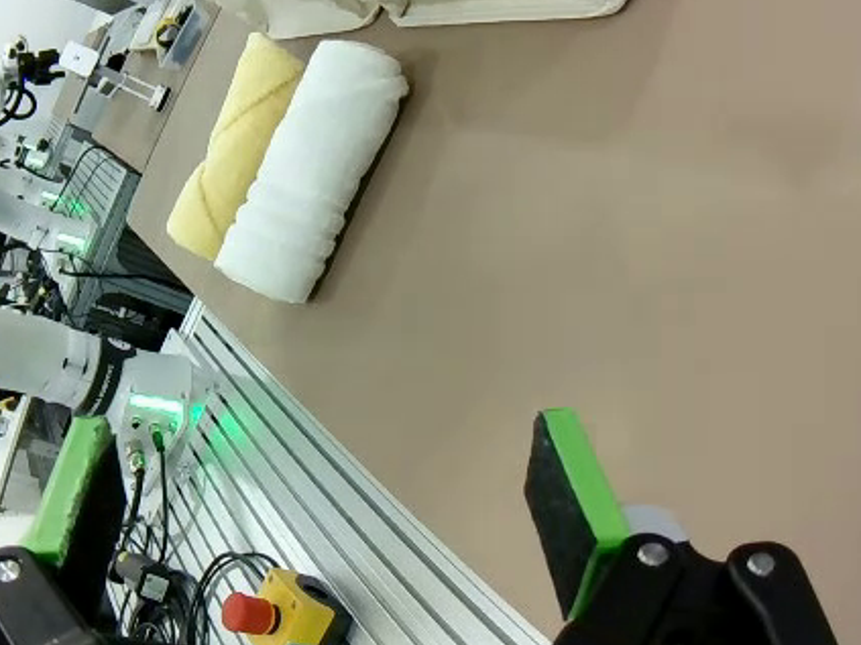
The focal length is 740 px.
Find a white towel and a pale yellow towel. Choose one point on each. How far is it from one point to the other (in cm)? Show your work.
White towel: at (320, 171), depth ≈ 55.1 cm
Pale yellow towel: at (228, 143), depth ≈ 70.3 cm
Gap in the image plane ≈ 10.2 cm
Depth gap = 70.3 - 55.1 = 15.2 cm
Distance = sqrt(gap in the image plane^2 + depth gap^2) = sqrt(10.2^2 + 15.2^2) = 18.3 cm
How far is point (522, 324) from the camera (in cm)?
39.8
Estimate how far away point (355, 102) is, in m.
0.546
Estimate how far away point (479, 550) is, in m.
0.358
